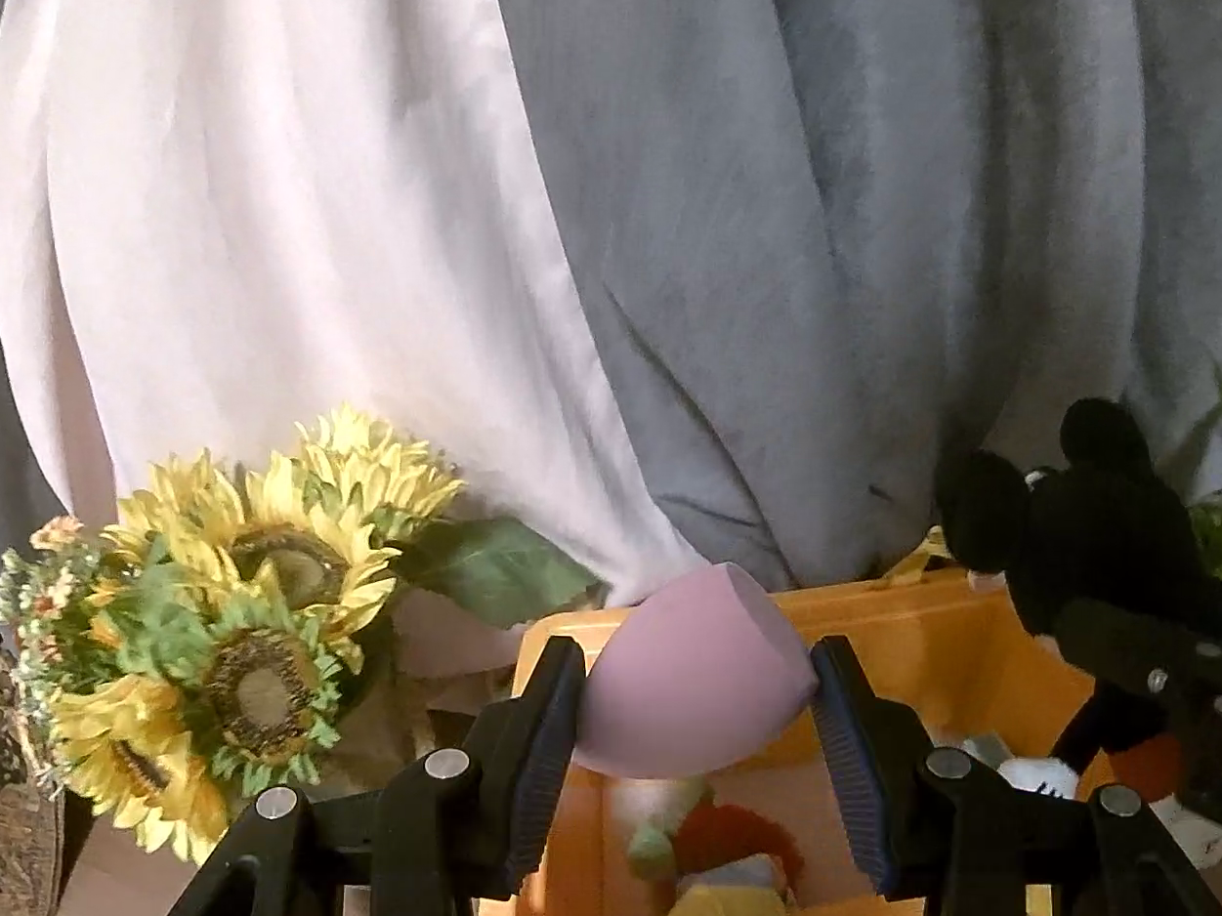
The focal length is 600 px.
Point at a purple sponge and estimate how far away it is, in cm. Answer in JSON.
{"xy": [687, 693], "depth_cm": 10.2}
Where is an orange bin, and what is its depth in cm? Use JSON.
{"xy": [948, 644], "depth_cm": 32.9}
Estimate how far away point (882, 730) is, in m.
0.087
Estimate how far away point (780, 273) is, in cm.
26.5
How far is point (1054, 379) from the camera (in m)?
0.274
